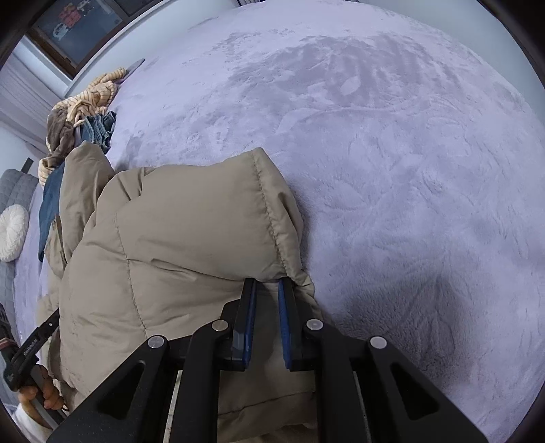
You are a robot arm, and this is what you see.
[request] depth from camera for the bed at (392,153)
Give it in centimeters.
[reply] Around 11.6 centimetres.
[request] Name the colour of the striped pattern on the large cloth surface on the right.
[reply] It isn't striped; it's plain.
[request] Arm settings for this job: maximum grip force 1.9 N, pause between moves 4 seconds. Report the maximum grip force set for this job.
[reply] The maximum grip force is 1.9 N.
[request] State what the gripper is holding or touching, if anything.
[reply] The crumpled khaki fabric
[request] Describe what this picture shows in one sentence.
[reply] Black gripper fingers reach into a rumpled beige fabric item lying on a pale lavender-grey cloth surface, with more fabric items and part of a hand at the left edge.
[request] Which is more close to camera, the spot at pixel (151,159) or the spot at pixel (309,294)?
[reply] I'd say the spot at pixel (309,294).
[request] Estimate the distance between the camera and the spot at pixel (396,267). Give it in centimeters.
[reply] Around 9.6 centimetres.
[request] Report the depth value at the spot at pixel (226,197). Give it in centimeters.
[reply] I'd say 10.2 centimetres.
